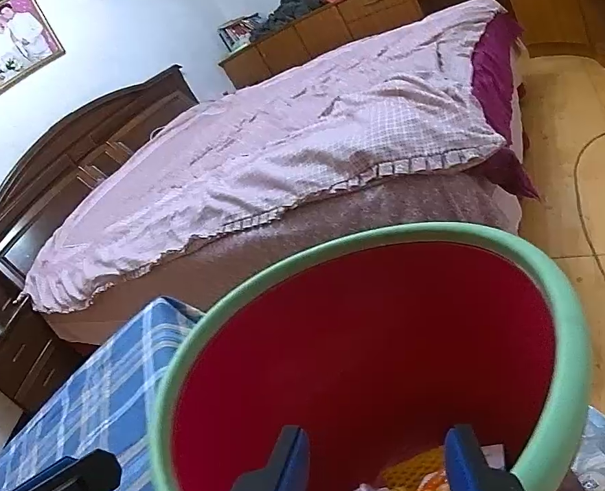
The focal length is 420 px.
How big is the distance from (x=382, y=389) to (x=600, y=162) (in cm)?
126.5

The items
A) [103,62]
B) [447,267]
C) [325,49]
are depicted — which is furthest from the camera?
[325,49]

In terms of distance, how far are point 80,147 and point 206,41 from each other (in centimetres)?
159.4

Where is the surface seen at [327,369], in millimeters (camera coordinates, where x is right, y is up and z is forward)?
(19, -97, 321)

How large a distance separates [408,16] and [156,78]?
1.764 m

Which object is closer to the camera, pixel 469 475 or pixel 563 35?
pixel 469 475

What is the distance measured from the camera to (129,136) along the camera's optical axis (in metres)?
2.522

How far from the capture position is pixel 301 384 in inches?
12.46

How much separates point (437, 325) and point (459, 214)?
360 millimetres

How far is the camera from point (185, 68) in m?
3.089

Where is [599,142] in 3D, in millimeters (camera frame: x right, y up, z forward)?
(1026, 429, 1213)

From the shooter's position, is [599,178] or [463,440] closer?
[463,440]

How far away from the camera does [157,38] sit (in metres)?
2.900

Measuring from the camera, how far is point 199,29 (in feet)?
10.626

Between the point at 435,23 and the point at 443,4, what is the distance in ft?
4.208

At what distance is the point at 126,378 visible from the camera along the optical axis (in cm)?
38.0

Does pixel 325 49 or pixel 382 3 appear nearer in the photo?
pixel 382 3

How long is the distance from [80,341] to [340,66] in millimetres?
1530

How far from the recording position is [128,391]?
1.166 feet

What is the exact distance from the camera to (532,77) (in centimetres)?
195.3

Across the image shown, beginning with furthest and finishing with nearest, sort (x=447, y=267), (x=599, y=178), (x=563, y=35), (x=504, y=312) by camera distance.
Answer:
1. (x=563, y=35)
2. (x=599, y=178)
3. (x=447, y=267)
4. (x=504, y=312)

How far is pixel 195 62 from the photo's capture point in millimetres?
3183

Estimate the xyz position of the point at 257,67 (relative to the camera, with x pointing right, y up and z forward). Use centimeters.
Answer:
(-40.7, 147.4, 326.1)
